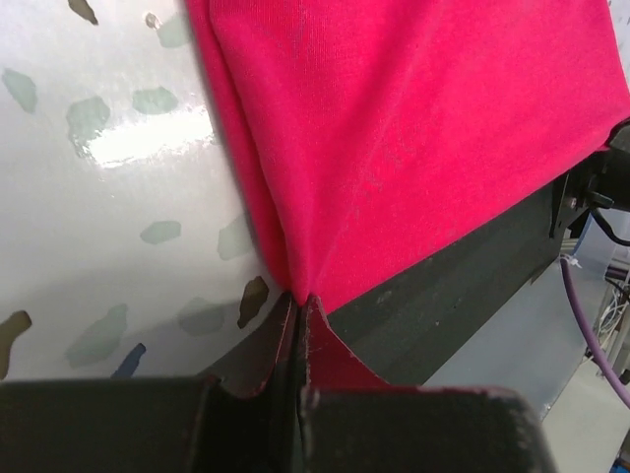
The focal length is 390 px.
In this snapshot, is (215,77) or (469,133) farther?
(469,133)

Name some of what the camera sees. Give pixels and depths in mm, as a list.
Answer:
- cloth (413, 129): 156 mm

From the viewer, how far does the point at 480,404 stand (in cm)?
3.3

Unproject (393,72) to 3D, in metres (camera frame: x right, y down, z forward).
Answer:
(0.025, -0.059, 0.135)

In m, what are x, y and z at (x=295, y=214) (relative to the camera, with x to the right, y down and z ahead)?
(-0.008, -0.008, 0.127)

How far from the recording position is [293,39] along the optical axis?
0.377 feet

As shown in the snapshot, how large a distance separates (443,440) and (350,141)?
11.7 cm

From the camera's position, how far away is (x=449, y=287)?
248 mm

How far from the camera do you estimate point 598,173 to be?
0.353 m

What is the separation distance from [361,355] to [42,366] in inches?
5.56

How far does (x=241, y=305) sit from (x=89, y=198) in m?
0.064

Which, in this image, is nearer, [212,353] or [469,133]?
[212,353]

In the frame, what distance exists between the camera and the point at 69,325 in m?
0.102

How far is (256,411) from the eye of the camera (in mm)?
44

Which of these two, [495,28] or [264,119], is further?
[495,28]

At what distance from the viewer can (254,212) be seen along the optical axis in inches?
4.98

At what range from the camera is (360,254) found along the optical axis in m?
0.155

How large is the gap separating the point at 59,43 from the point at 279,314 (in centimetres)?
8.7
